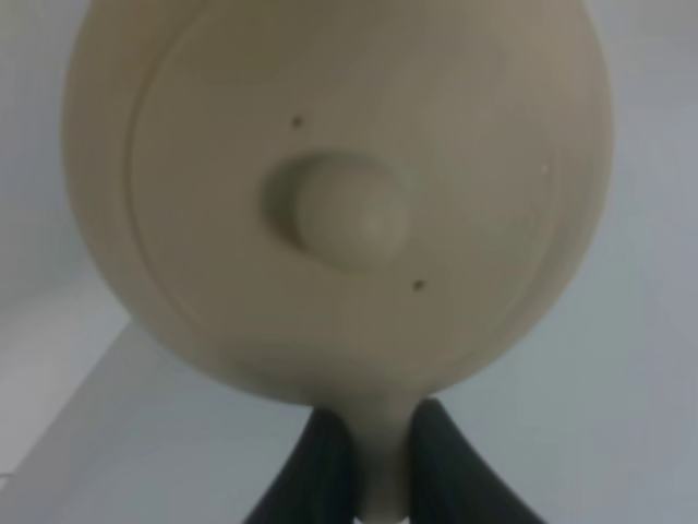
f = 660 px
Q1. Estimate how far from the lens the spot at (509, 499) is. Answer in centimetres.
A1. The depth is 8.2 centimetres.

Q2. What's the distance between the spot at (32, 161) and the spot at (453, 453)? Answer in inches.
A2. Approximately 7.1 inches.

